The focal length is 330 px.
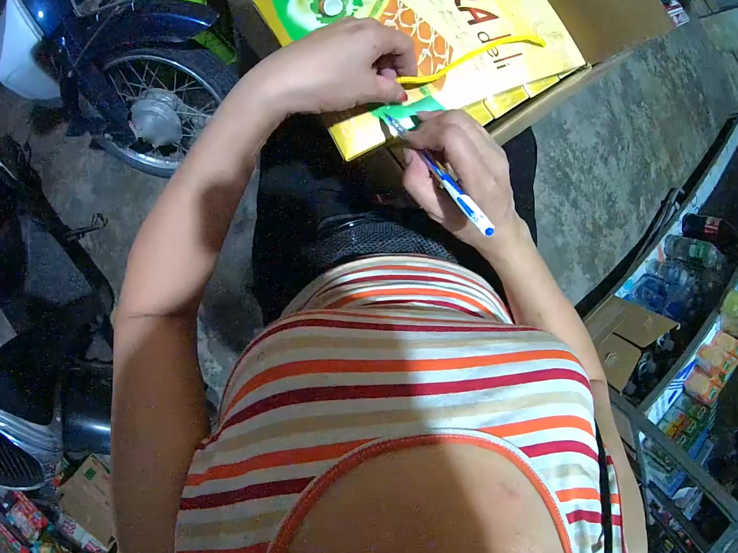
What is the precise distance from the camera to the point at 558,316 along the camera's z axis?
287 mm

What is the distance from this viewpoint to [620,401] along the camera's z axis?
64.2 centimetres

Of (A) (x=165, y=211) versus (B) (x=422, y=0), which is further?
(B) (x=422, y=0)

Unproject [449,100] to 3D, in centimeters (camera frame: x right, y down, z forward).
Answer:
(7.3, -16.2, 26.6)

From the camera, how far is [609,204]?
3.294 ft

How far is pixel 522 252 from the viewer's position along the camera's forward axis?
0.270 m

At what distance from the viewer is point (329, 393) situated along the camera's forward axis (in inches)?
6.47

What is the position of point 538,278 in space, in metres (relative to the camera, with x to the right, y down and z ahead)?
(0.158, 0.002, 0.281)

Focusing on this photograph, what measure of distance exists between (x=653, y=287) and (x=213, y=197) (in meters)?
1.332

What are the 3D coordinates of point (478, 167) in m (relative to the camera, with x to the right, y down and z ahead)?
(0.073, -0.074, 0.205)

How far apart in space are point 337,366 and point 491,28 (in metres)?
0.335

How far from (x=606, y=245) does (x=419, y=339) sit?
48.78 inches

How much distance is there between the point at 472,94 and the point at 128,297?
34.4 cm

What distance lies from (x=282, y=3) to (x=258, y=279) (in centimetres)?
36.7

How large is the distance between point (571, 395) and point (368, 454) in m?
0.130

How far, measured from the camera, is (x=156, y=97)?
0.599 metres

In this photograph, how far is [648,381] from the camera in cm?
63.9

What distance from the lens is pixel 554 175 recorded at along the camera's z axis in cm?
96.7

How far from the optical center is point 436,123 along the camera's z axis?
0.712 feet

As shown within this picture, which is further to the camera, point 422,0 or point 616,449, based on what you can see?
point 422,0
